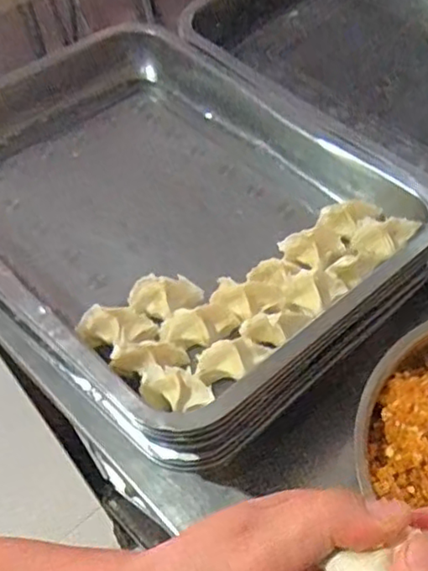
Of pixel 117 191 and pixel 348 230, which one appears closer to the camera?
pixel 348 230

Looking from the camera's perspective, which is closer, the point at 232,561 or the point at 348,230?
the point at 232,561

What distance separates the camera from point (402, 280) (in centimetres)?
46.9

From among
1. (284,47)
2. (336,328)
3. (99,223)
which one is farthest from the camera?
(284,47)

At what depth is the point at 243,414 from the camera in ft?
1.30

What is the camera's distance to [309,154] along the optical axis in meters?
0.58

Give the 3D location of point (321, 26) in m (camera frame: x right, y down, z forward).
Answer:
(0.119, -0.276, 0.730)

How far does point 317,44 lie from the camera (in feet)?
2.35

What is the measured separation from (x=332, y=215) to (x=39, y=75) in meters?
0.33

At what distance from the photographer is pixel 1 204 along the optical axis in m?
0.58

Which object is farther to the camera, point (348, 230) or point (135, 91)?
point (135, 91)

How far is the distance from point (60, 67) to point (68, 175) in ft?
0.40

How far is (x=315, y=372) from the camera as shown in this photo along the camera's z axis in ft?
1.45

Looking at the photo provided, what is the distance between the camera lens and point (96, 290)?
52.3 centimetres

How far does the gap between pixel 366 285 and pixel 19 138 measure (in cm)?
37.2

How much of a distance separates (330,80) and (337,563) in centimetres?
54.2

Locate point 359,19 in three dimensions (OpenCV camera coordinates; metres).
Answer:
(0.161, -0.286, 0.734)

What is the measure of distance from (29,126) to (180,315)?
0.30 m

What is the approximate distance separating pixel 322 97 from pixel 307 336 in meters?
0.31

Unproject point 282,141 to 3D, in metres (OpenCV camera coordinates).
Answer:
(0.062, -0.125, 0.587)

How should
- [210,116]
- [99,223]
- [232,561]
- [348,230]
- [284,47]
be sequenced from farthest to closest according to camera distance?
[284,47], [210,116], [99,223], [348,230], [232,561]

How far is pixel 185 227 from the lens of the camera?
54.7cm

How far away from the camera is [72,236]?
1.810 ft
